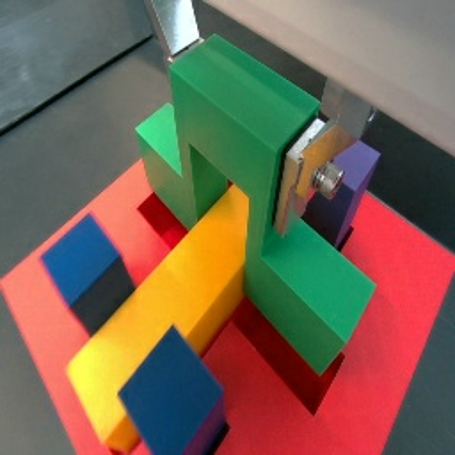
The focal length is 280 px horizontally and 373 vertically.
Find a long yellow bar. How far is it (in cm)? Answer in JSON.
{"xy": [198, 287], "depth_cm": 15.6}
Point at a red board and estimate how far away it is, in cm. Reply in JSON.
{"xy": [411, 272], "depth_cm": 18.7}
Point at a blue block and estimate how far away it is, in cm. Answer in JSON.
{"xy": [176, 406], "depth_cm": 10.6}
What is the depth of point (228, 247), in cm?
16.7
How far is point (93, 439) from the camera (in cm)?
14.9
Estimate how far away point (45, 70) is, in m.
0.37
